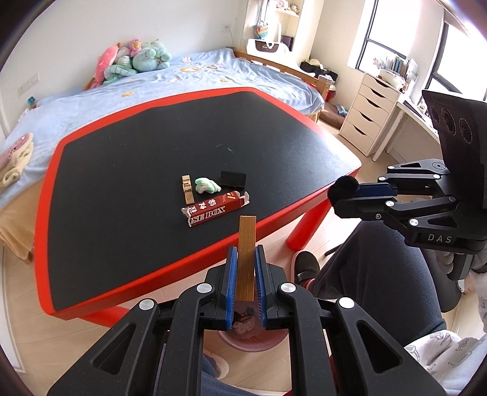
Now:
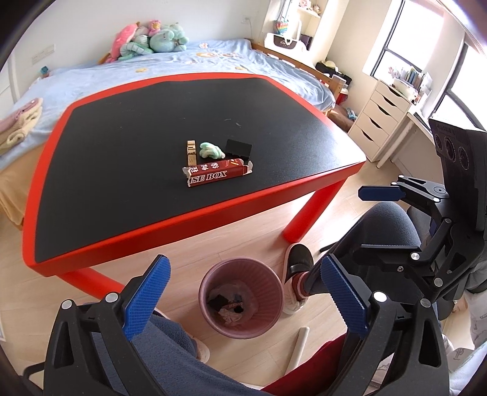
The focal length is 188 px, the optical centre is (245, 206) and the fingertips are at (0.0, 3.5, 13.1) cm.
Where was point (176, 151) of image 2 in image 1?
[172, 187]
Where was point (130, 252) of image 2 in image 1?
[143, 293]
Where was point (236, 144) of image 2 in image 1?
[230, 176]
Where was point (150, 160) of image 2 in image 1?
[148, 200]
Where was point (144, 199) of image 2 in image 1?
[149, 243]
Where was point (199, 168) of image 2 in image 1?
[198, 208]
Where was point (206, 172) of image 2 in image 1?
[205, 211]
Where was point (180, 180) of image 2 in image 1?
[180, 219]
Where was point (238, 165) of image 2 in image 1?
[234, 199]
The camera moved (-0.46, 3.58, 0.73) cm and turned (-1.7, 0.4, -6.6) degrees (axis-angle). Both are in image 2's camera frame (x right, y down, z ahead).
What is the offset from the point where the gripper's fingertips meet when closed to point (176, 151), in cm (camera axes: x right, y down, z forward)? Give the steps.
Same point in image 1: (172, 187)
Lens distortion: too large to triangulate
Depth ≈ 26.3 cm
Right of the camera ≈ -10.4 cm
Down from the camera ≈ -8.3 cm
Offset = (right, down, depth) - fingertips = (-10.4, -8.3, 26.3) - (0.0, 3.5, 13.1) = (-10.4, -11.8, 13.2) cm
Between the fingers? no
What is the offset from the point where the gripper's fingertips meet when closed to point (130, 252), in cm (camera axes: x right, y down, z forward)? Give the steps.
Same point in image 1: (143, 293)
Lens distortion: too large to triangulate
Depth ≈ 19.8 cm
Right of the camera ≈ -14.5 cm
Down from the camera ≈ 5.8 cm
Offset = (right, down, depth) - fingertips = (-14.5, 5.8, 19.8) - (0.0, 3.5, 13.1) = (-14.5, 2.3, 6.7) cm
Between the fingers? no
